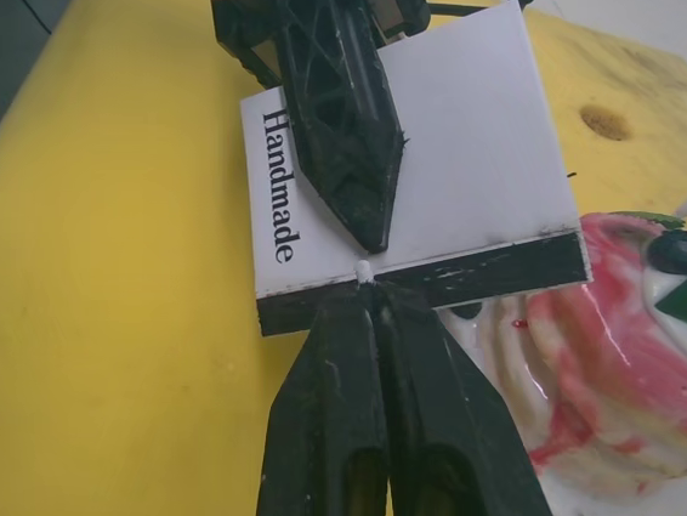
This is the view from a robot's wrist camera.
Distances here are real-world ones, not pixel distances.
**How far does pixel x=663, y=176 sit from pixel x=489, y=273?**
29.6 cm

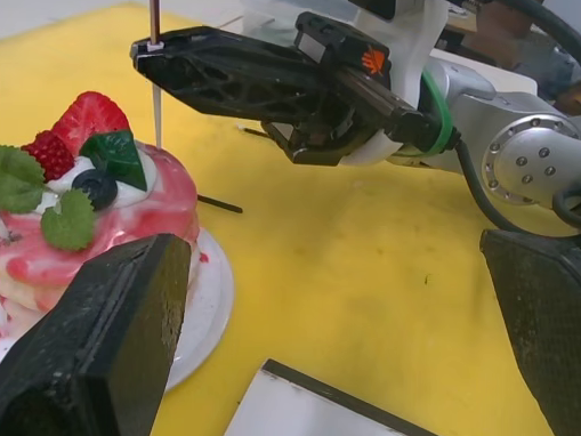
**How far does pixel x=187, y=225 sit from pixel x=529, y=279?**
12.8 cm

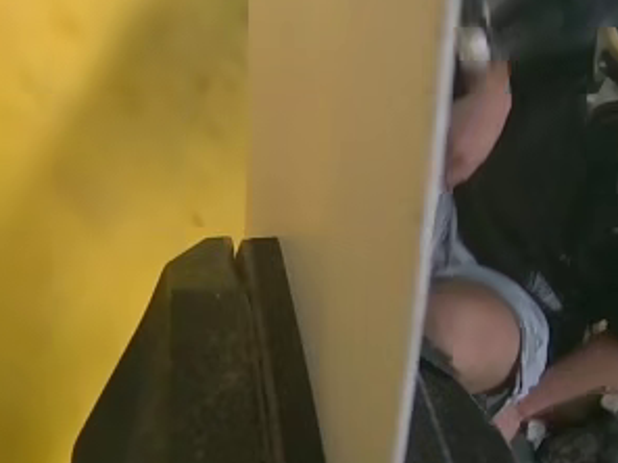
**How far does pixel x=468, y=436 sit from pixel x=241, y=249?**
2.7 cm

